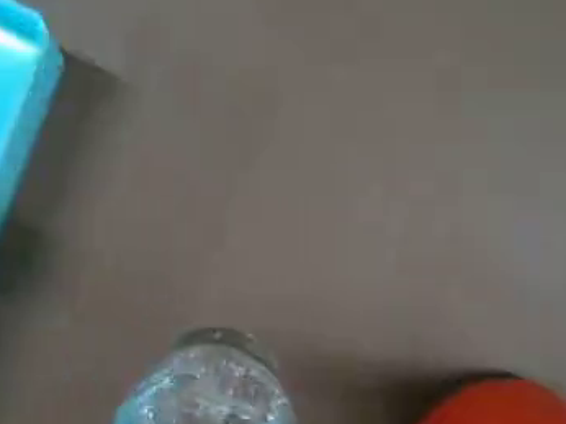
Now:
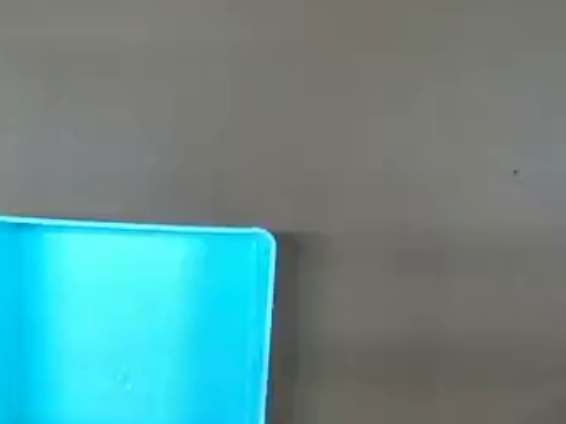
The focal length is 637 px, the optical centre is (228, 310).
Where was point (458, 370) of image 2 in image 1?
[218, 278]
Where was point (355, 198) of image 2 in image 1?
[176, 51]
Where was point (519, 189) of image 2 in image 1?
[344, 113]
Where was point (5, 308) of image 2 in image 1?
out of view
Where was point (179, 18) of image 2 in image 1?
out of view
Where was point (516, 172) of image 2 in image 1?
[347, 95]
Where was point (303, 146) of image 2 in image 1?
out of view
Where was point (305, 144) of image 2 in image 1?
out of view
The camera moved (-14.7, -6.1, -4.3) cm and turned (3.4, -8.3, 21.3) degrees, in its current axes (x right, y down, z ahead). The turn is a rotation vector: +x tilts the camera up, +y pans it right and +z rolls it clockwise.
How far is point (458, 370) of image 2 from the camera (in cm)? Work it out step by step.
Same point in image 1: (218, 278)
Lens distortion: small
Without the rotation = (218, 278) rotated by (-3.4, 8.3, -21.3) degrees = (305, 304)
Parallax in x = 305 - 458 = -153 px
Pixels from centre = 305 - 228 = 77 px
Depth = (focal length · move right - pixels from centre · move ahead) / parallax = (637 · (-14.7) - 77 · (-4.3)) / (-153) = (-9363.9 - (-331.1)) / (-153) = -9032.8 / (-153) = 59.0 cm
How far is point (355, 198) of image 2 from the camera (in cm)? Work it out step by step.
Same point in image 1: (176, 51)
Lens distortion: small
Without the rotation = (176, 51) rotated by (-3.4, 8.3, -21.3) degrees = (186, 114)
Parallax in x = 186 - 355 = -169 px
Pixels from centre = 186 - 228 = -42 px
Depth = (focal length · move right - pixels from centre · move ahead) / parallax = (637 · (-14.7) - (-42) · (-4.3)) / (-169) = (-9363.9 - 180.6) / (-169) = -9544.5 / (-169) = 56.5 cm
